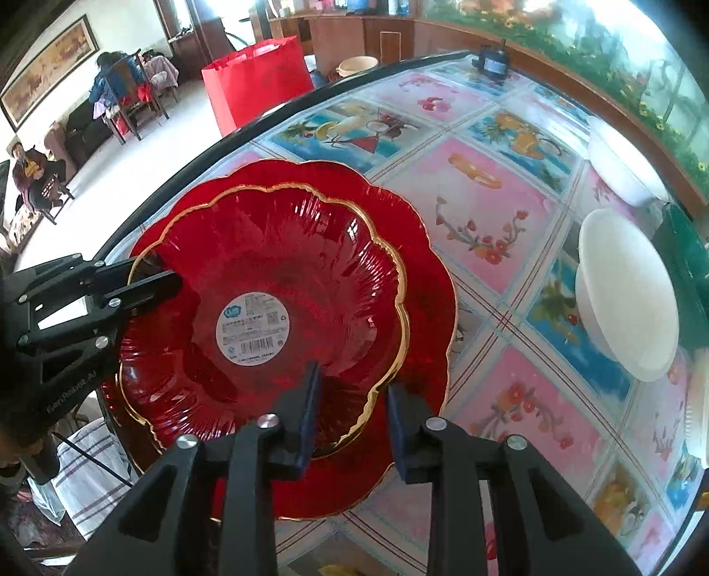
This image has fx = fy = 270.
Which is closest to the camera between the surface at 547,147 and the surface at 320,524?
The surface at 320,524.
Is the surface at 543,187 farther from the camera than the surface at 559,291?
Yep.
What distance separates the surface at 320,524 from the surface at 429,182?
~252 mm.
Of the surface at 273,337 and the surface at 429,182, which sits deeper in the scene?
The surface at 429,182.
Guess how far the surface at 472,98 is from the lens.
~284 mm.
